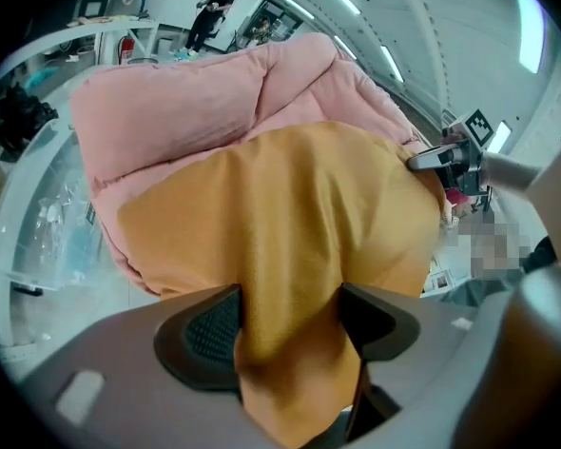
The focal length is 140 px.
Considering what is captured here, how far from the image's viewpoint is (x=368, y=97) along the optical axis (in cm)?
30.6

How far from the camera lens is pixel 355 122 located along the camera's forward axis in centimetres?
35.4

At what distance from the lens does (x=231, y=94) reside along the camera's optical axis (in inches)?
9.19

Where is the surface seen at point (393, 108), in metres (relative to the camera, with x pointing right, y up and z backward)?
(0.361, 0.373, -0.302)

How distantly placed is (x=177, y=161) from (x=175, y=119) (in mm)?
87

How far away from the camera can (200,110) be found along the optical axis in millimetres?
205

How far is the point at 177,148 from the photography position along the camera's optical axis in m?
0.224

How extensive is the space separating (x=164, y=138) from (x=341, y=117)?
1.541 feet

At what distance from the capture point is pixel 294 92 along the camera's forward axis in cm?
33.3

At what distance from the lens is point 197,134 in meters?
0.236

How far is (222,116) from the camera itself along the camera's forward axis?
251 millimetres

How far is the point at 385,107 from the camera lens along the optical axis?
0.304m

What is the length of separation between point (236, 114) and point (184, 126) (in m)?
0.130

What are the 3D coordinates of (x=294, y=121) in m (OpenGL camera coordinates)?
(0.038, 0.311, -0.372)

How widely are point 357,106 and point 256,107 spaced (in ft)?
1.015

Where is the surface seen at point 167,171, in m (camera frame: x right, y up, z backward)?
(-0.215, 0.097, -0.225)
